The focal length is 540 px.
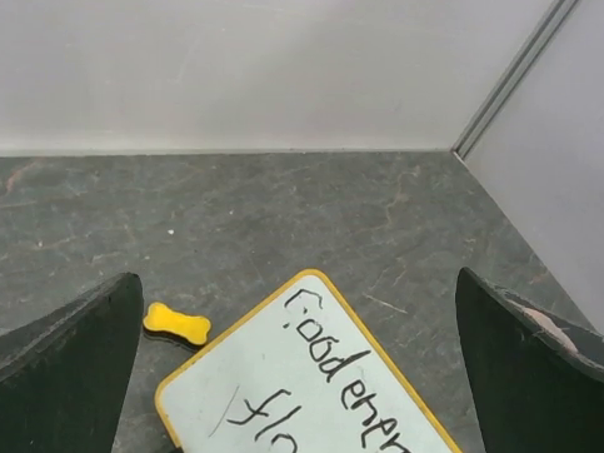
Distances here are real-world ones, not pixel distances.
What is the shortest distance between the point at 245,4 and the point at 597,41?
59.2cm

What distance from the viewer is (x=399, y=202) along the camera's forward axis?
929mm

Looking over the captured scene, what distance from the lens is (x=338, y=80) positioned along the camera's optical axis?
86.8 cm

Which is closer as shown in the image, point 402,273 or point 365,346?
point 365,346

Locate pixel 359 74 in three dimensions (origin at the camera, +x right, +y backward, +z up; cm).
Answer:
(9.4, -87.7, 24.8)

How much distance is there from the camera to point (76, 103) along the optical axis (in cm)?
71.6

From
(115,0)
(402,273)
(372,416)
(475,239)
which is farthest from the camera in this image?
(475,239)

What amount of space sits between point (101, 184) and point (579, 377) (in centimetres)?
71.8

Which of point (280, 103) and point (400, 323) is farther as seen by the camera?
point (280, 103)

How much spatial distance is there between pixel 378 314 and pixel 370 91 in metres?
0.392

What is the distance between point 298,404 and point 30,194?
432mm

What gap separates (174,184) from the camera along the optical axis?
0.772m

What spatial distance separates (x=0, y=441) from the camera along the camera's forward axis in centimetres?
7.9

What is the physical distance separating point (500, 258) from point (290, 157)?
0.397 metres

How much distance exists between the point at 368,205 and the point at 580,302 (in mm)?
407

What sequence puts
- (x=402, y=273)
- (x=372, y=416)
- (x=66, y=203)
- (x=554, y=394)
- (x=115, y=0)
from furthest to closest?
(x=402, y=273) > (x=66, y=203) > (x=115, y=0) > (x=372, y=416) > (x=554, y=394)

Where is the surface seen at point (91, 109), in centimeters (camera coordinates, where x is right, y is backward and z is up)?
(-28.6, -73.1, 15.9)

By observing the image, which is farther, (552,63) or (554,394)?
(552,63)

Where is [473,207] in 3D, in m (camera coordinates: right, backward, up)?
(0.316, -0.995, 0.036)

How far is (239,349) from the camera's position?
20.72 inches

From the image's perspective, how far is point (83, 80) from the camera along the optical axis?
695 millimetres

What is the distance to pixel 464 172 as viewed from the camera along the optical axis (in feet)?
3.496

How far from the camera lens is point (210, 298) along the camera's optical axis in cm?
66.3
